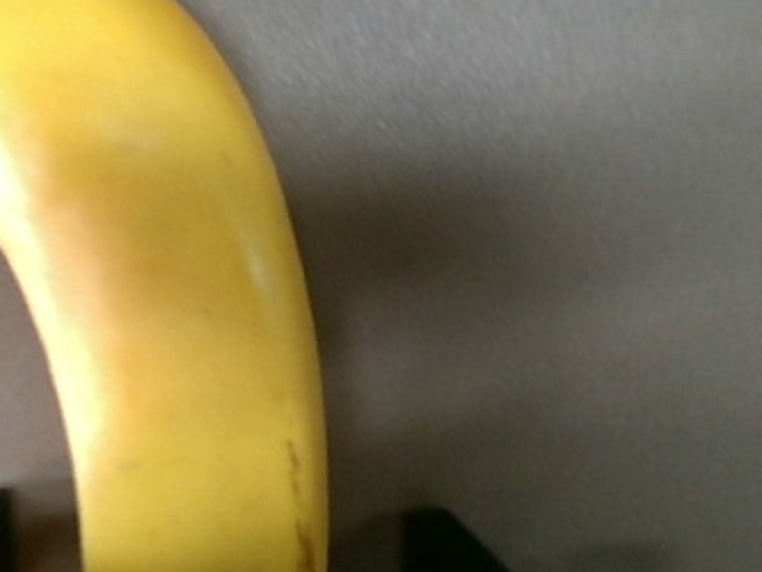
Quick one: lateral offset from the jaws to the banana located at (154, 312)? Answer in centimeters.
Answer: For the banana located at (154, 312): 0.5 cm left.
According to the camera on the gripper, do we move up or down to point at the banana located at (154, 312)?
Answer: Up in the wrist-cam view.
